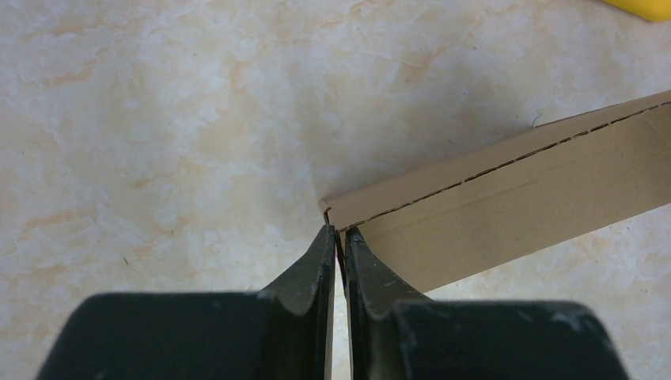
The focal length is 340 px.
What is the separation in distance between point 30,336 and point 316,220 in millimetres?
313

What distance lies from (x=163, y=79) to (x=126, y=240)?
17.3 cm

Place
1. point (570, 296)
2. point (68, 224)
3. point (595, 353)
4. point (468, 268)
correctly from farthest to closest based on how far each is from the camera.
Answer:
point (570, 296)
point (68, 224)
point (468, 268)
point (595, 353)

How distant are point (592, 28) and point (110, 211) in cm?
57.7

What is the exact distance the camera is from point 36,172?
348 mm

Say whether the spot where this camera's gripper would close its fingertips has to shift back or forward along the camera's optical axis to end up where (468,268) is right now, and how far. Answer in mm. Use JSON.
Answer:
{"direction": "forward", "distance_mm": 39}

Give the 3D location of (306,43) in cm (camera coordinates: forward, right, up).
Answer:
(37.2, -3.8, 16.0)

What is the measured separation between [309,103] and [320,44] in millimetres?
66

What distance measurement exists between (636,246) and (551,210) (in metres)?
0.31

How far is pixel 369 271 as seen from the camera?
0.304 ft

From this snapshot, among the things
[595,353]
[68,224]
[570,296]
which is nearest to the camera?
[595,353]

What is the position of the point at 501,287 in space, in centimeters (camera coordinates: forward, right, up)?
(38.1, 18.0, -10.9)

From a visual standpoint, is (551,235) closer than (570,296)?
Yes

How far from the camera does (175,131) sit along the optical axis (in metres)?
0.36

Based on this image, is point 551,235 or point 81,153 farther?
point 81,153

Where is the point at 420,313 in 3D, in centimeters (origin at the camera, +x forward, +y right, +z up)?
(3.2, 0.7, -1.2)

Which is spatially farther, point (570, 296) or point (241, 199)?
point (570, 296)

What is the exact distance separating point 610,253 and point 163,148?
1.685 feet

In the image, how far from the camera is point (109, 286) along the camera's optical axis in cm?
35.1

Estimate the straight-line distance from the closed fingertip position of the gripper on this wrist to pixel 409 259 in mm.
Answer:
55

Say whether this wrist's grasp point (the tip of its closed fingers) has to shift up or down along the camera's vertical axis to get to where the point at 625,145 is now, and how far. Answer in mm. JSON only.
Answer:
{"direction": "up", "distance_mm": 45}

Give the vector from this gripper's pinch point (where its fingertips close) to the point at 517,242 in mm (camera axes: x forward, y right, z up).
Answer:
(40, 98, -10)

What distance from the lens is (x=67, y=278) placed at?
1.143 ft

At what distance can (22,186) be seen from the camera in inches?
13.67

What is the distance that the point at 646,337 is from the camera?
15.42 inches

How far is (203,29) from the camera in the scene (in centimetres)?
36.4

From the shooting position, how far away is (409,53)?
1.245 ft
